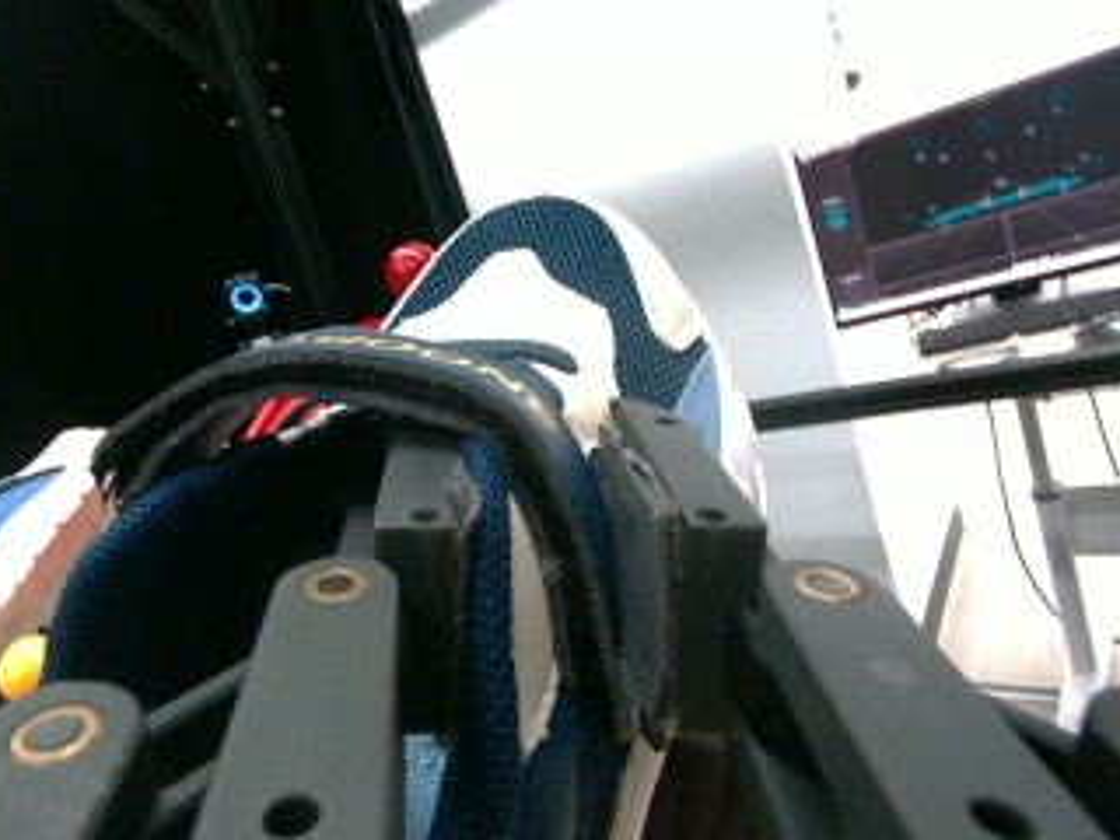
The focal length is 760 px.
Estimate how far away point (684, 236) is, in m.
1.625
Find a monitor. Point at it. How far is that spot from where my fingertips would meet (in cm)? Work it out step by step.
Where the fingertips would meet: pixel (531, 463), depth ≈ 11.2 cm
Monitor: pixel (1016, 166), depth ≈ 131.3 cm
Forward = object depth − fingertip depth = 131.3 − 11.2 = 120.1 cm
Right of the fingertips ≈ 94.1 cm
Down from the fingertips ≈ -44.5 cm
Straight-line distance = √(forward² + right² + down²) = √(120.1² + 94.1² + (-44.5)²) = 158.9 cm
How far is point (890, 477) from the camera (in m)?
1.673
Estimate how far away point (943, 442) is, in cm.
202.7
